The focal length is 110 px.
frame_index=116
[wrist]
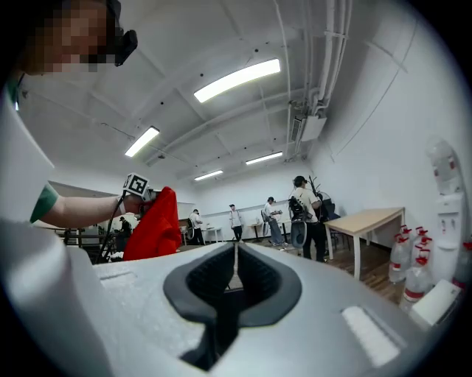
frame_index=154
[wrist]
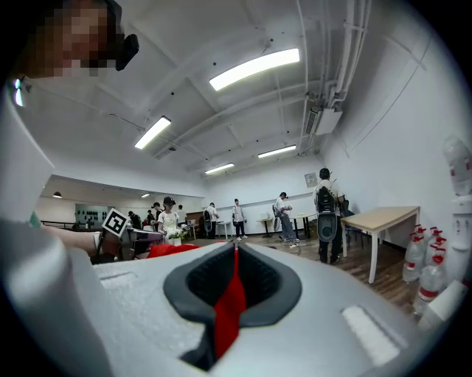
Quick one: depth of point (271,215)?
4.53 metres
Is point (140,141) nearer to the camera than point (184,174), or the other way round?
point (140,141)
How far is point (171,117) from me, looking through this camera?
2.36 metres
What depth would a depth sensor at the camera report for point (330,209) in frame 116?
2.35 metres
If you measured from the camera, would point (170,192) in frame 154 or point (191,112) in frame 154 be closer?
point (191,112) in frame 154
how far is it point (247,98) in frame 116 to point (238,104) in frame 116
0.25 metres
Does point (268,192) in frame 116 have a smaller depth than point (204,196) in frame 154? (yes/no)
yes
